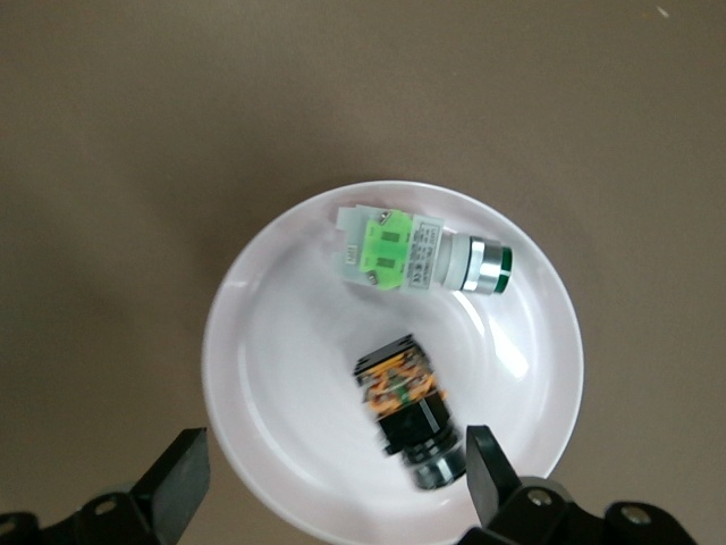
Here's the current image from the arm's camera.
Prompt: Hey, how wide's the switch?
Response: roughly 0.033 meters

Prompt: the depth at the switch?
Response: The switch sits about 0.203 meters away.

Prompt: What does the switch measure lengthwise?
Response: About 0.069 meters, I think.

